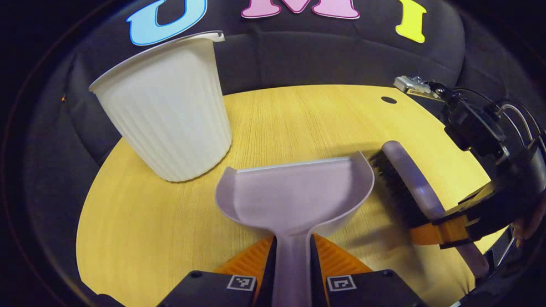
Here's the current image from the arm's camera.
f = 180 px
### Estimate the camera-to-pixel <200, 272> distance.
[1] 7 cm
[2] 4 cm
[1] 7 cm

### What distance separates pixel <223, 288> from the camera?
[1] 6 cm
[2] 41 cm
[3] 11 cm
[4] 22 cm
[1] 6 cm

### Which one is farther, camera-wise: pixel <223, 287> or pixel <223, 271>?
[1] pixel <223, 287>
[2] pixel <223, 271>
[2] pixel <223, 271>

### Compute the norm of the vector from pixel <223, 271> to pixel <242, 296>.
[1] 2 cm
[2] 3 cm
[2] 3 cm

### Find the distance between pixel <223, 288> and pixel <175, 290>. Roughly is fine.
3 cm.

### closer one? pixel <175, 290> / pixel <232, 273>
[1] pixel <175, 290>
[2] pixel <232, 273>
[1] pixel <175, 290>

